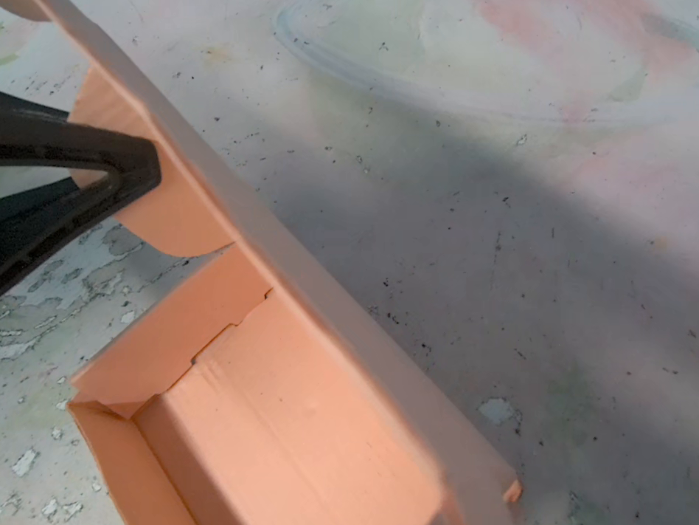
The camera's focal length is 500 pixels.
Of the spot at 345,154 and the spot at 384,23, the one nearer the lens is the spot at 345,154.
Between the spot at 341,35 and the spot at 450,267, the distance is 182 mm.
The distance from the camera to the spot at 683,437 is 184 mm.
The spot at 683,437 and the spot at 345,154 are 209 mm apart.
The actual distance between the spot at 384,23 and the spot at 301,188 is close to 129 mm.
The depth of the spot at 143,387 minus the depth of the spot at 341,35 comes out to -109 mm.
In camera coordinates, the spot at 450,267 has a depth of 243 mm.
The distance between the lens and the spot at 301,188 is 288 mm.
